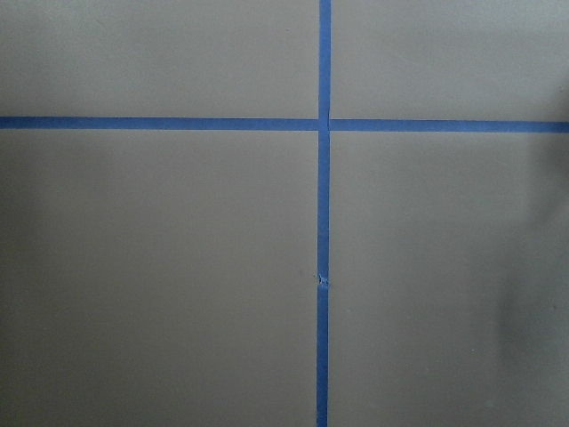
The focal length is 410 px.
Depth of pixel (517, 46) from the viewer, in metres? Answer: 0.353
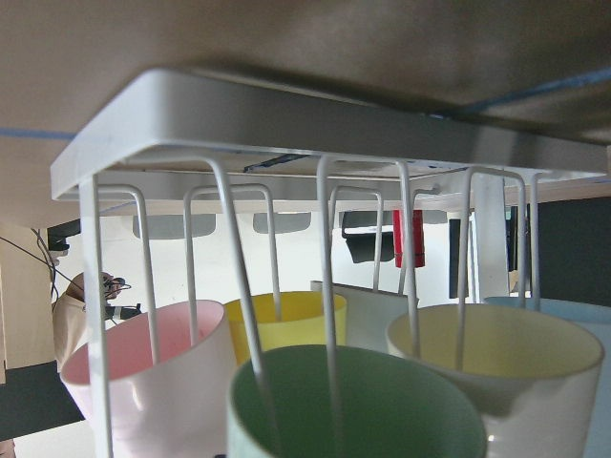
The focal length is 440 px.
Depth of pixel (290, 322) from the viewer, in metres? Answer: 0.222
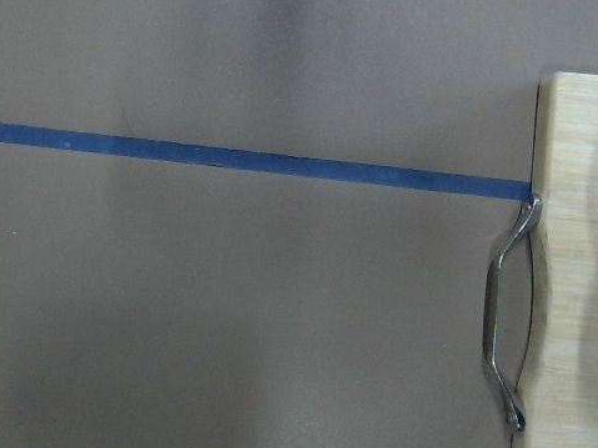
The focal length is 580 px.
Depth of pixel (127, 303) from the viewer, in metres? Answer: 0.293
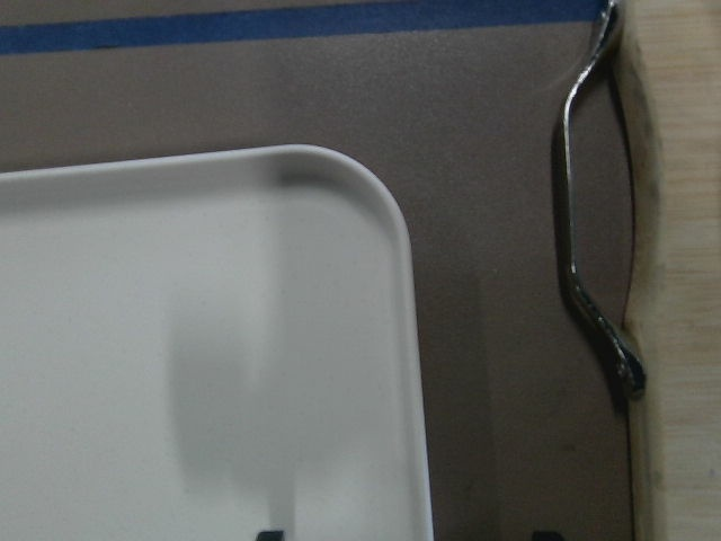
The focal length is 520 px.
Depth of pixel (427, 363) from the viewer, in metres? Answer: 0.161
